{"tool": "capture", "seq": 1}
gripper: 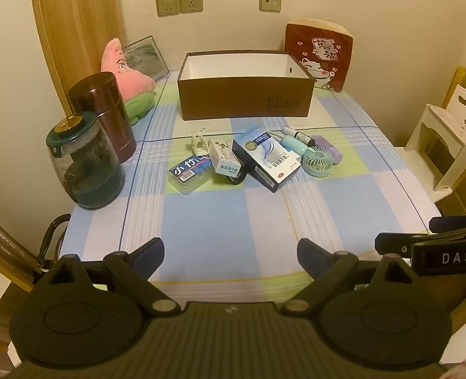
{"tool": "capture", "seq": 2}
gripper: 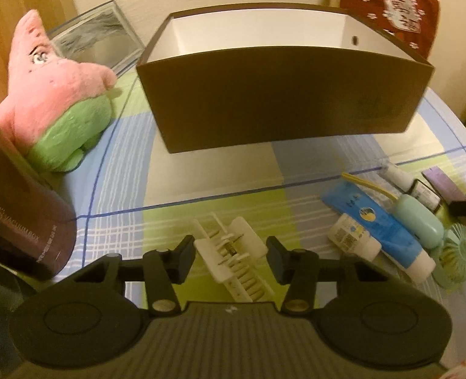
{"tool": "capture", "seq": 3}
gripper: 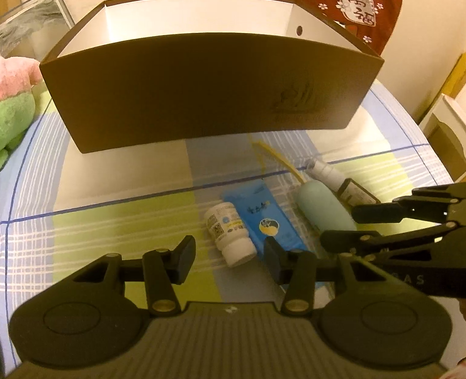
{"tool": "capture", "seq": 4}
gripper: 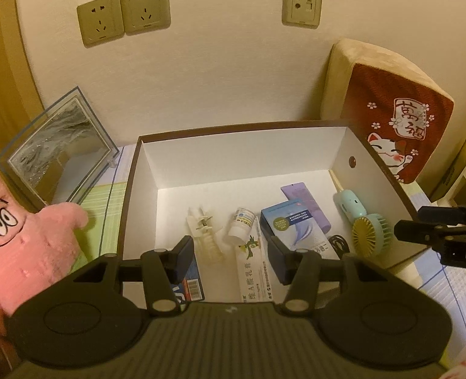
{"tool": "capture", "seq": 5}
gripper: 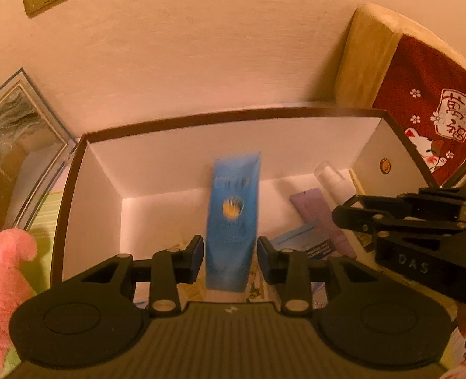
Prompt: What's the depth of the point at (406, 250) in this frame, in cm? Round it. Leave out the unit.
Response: 9

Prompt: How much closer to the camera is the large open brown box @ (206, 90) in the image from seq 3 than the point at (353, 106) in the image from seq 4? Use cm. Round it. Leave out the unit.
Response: 13

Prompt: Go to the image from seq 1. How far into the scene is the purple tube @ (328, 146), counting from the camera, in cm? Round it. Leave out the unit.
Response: 47

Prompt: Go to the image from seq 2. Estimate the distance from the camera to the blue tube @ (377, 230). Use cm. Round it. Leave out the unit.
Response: 18

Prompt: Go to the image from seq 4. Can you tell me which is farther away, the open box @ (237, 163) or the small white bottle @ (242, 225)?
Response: open box

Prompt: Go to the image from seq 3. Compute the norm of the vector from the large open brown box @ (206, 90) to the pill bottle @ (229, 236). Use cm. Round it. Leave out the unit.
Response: 13

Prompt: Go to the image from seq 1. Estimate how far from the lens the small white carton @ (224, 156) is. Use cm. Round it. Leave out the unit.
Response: 39

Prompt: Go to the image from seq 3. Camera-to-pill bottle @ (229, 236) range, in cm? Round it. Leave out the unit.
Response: 16

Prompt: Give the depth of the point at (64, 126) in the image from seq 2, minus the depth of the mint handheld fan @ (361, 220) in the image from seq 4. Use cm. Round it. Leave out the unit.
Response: -8

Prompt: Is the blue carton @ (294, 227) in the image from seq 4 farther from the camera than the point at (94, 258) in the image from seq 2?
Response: Yes.

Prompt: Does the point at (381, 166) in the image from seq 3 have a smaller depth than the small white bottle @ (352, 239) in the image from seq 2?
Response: No.

